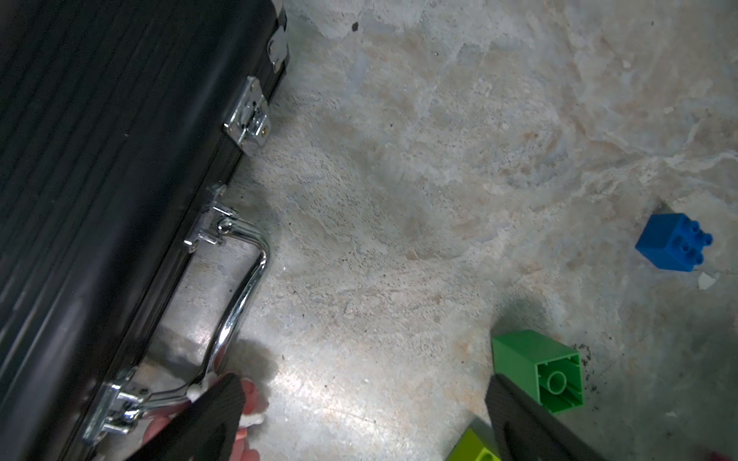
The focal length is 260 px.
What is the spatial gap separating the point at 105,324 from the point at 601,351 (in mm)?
317

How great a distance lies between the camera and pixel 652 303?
0.218 metres

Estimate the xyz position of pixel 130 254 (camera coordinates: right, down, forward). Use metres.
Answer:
(-0.089, 0.007, 0.098)

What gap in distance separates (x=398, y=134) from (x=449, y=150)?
0.039m

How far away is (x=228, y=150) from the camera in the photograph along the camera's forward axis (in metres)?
0.126

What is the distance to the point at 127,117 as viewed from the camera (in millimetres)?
95

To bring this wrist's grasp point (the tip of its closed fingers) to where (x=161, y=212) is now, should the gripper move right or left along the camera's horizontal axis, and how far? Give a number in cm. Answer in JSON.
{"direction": "left", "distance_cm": 8.0}

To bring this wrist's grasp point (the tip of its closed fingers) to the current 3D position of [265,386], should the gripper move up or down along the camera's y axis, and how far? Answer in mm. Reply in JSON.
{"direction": "down", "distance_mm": 40}

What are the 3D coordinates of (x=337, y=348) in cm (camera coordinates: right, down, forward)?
(-1.8, 7.1, 17.2)

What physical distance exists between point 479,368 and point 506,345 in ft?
0.096

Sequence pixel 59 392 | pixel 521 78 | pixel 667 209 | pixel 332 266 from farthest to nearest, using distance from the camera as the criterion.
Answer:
pixel 667 209, pixel 521 78, pixel 332 266, pixel 59 392

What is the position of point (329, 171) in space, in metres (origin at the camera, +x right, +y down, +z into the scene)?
(-0.023, -0.039, 0.170)

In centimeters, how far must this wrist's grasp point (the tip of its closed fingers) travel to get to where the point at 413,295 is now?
9.3

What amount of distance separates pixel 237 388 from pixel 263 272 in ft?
0.233

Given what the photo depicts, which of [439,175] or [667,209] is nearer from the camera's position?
[439,175]

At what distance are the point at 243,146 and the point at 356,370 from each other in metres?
0.146

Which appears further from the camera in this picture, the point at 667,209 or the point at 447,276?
the point at 667,209

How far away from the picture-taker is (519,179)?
0.195 m

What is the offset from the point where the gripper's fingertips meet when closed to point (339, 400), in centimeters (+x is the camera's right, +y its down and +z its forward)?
(-1.7, 5.3, 7.8)

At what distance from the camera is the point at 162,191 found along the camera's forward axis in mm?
100

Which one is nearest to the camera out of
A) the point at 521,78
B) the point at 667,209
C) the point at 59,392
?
the point at 59,392

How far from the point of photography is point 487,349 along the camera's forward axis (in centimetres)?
19.2

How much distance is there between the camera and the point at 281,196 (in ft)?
0.541

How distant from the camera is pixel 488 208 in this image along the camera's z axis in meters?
0.191

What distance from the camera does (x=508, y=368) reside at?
174 mm
